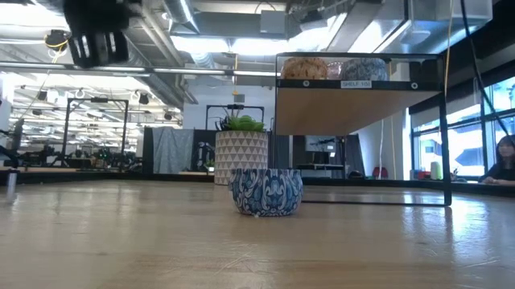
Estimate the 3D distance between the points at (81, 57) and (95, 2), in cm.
6.4
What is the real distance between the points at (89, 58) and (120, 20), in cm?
5.9
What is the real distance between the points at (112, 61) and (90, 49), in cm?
2.4
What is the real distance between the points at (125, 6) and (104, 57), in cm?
9.2
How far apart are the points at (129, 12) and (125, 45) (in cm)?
10.1
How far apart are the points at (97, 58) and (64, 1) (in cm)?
6.8
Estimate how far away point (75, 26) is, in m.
0.247
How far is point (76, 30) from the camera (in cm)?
25.0
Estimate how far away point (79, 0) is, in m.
0.240
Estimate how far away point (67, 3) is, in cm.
23.3
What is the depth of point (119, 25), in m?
0.277
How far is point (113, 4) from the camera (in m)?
0.235
